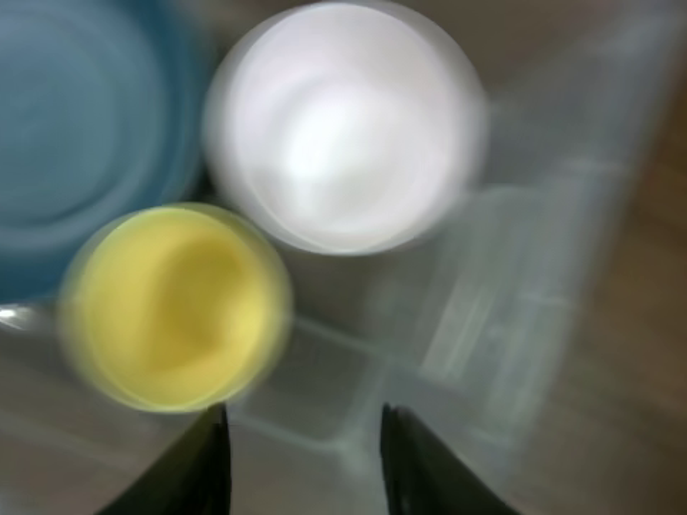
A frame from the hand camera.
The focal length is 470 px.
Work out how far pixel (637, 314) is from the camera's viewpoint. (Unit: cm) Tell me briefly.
From the viewpoint of this photo, pixel (637, 314) is 30.9 cm away.
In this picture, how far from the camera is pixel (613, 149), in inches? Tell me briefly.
From where the picture was taken, pixel (613, 149) is about 12.2 in away.
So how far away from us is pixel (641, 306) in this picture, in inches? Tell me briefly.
The distance from the camera to pixel (641, 306) is 12.2 in.
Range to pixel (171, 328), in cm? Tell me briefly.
The z-distance from the camera to pixel (171, 328) is 20.4 cm.
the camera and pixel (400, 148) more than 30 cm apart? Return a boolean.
false
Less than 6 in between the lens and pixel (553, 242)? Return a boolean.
false
